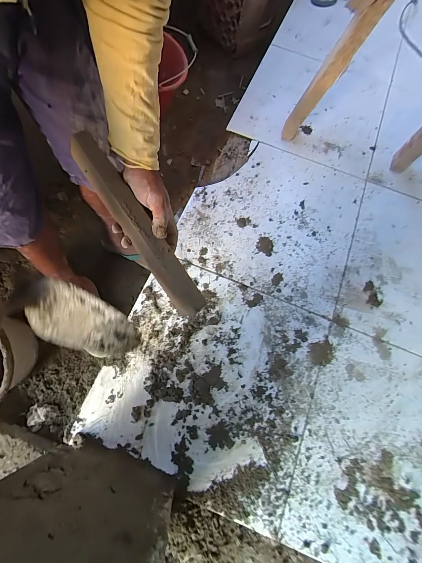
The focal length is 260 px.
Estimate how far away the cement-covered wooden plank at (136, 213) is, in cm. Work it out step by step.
Edges: (74, 134), (196, 314)
True size ≈ 35.3 cm
Size in pixels = √((196 − 74)² + (314 − 134)²) = 217 px
Depth = focal length × true size / size in pixels = 260 × 35.3 / 217 = 42.3 cm
